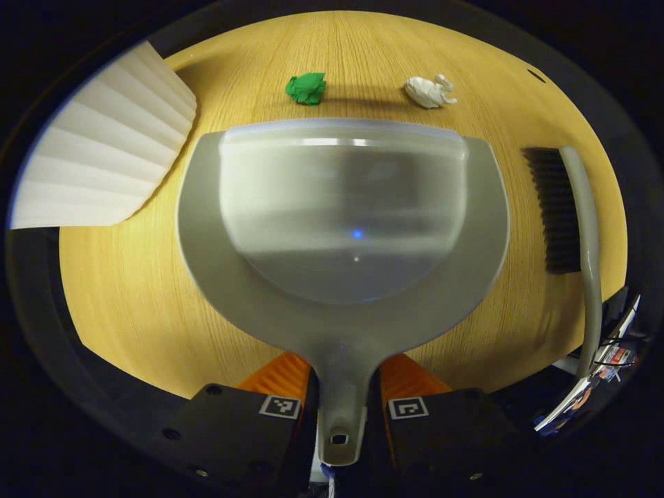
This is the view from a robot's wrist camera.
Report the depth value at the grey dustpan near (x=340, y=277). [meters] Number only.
0.148
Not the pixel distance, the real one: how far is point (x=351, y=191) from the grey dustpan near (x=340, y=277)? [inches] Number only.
2.5
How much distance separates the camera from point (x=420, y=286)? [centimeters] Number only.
14.2
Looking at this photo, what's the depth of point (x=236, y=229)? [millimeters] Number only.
147
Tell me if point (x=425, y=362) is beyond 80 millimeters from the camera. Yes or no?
Yes.
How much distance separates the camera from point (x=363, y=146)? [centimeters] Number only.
13.1
